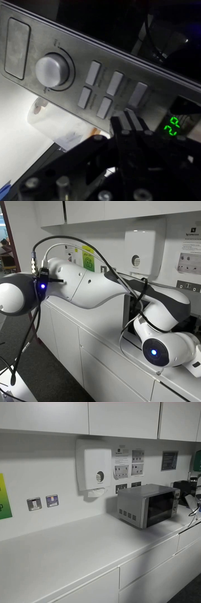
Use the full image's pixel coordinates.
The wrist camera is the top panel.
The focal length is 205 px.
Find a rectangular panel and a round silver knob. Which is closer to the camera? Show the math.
Rectangular panel: pixel (17, 49), depth ≈ 22.3 cm
Round silver knob: pixel (51, 70), depth ≈ 19.8 cm
Depths: 19.8 < 22.3
Answer: round silver knob
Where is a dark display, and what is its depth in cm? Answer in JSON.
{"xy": [178, 113], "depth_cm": 17.2}
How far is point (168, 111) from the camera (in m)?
0.17
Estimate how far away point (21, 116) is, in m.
0.39
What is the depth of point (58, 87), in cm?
21.8
